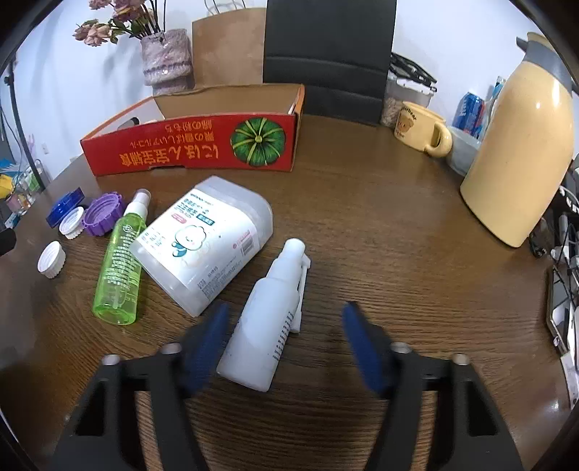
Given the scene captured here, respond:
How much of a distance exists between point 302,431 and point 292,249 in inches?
4.45

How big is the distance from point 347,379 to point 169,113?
1.772 feet

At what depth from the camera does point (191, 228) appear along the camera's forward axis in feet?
0.401

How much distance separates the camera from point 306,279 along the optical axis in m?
0.154

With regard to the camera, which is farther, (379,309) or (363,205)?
(363,205)

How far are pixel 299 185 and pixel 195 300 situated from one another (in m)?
0.162

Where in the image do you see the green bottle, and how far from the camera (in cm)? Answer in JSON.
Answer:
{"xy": [121, 259], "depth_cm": 12.2}

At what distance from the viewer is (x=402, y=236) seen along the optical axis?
0.188 meters

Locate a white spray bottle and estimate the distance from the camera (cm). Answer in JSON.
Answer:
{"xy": [266, 322], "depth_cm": 10.6}

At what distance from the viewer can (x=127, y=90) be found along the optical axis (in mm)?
474

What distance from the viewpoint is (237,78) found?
1.307 feet

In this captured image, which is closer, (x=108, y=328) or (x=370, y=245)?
(x=108, y=328)

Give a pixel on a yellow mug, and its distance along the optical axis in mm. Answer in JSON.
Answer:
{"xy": [422, 129], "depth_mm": 308}

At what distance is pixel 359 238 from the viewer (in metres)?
0.182

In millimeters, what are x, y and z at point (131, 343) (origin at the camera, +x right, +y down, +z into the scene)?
(-105, 66, 112)

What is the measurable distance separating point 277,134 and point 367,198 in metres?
0.114

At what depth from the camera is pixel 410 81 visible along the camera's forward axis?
30.3 cm

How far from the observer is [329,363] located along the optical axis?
11.7 centimetres

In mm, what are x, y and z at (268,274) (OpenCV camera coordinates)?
(-11, 17, 132)

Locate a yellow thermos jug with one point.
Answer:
(521, 152)

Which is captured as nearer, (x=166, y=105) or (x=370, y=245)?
(x=370, y=245)
